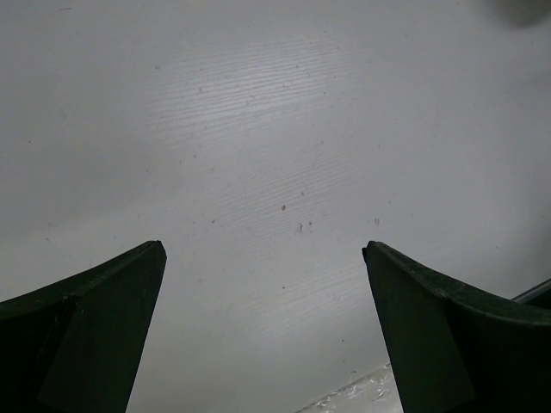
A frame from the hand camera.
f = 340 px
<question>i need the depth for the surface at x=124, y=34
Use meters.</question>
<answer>About 0.291 meters</answer>
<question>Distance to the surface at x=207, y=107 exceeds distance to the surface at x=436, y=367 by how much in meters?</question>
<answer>About 0.228 meters</answer>
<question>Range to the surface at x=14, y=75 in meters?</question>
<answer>About 0.268 meters</answer>
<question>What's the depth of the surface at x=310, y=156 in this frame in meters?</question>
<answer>About 0.345 meters</answer>
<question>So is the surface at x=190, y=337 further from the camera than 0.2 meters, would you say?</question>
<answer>Yes</answer>
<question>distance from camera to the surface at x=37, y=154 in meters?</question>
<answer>About 0.274 meters</answer>
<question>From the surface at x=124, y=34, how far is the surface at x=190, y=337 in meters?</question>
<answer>About 0.278 meters</answer>
